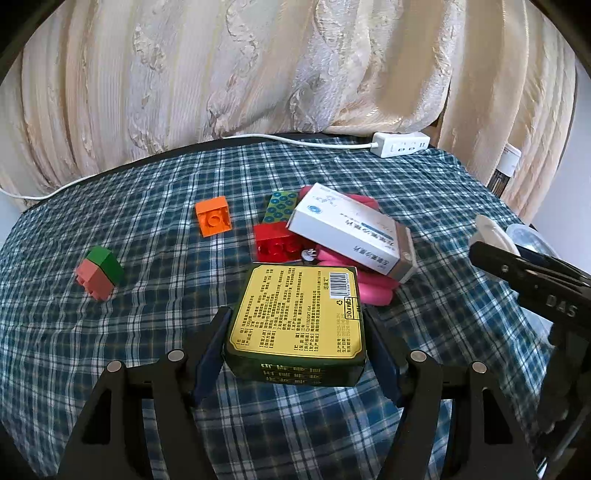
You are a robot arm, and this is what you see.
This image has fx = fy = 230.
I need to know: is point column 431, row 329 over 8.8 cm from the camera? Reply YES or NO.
YES
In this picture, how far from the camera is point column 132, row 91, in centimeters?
About 25 cm
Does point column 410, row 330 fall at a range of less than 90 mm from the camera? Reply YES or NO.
NO
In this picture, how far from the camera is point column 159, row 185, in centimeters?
About 29 cm
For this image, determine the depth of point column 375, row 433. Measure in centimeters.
About 10 cm
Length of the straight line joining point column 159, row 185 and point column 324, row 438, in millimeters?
About 362 mm
